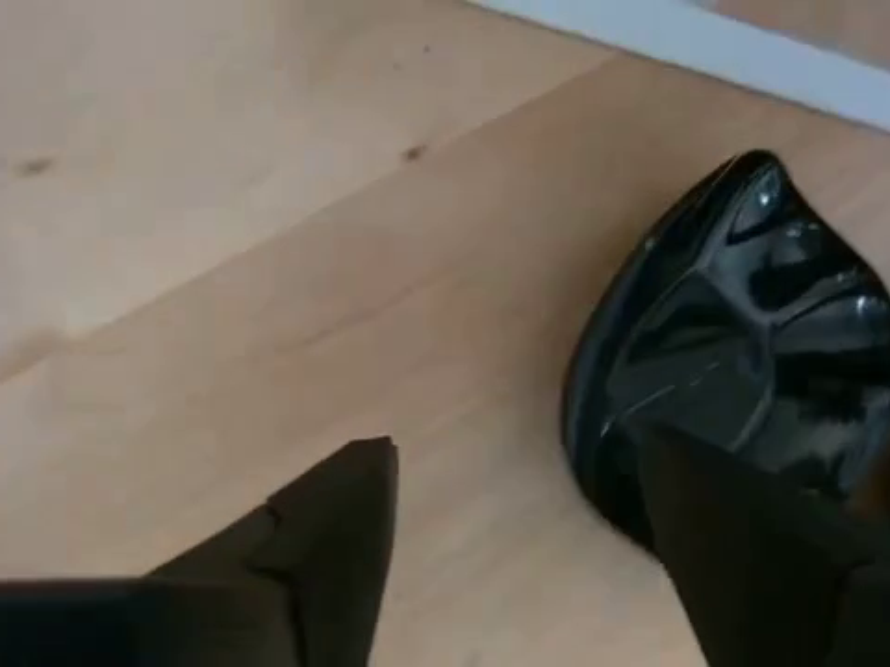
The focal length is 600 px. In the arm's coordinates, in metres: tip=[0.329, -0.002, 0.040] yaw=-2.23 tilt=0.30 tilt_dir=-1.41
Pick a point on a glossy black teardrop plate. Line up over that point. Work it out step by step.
Glossy black teardrop plate: at (731, 345)
Where the gripper would land: (462, 391)
Gap right in the picture ~ 0.057 m
Gap up in the picture ~ 0.014 m
Picture right, in the arm's axes = (cos(yaw), sin(yaw)) = (cos(-2.23), sin(-2.23)) = (-0.612, -0.790)
Picture up, in the arm's axes = (-sin(yaw), cos(yaw)) = (0.790, -0.612)
Move = gap right * picture right + gap up * picture up = 0.057 * (-0.612, -0.790) + 0.014 * (0.790, -0.612) = (-0.024, -0.054) m
New position = tip + move = (0.329, -0.002) + (-0.024, -0.054) = (0.305, -0.056) m
Distance to move = sqrt((-0.024)**2 + (-0.054)**2) = 0.059 m
Lined up before the move (within 0.02 m)? 0.059 >= 0.02, so no
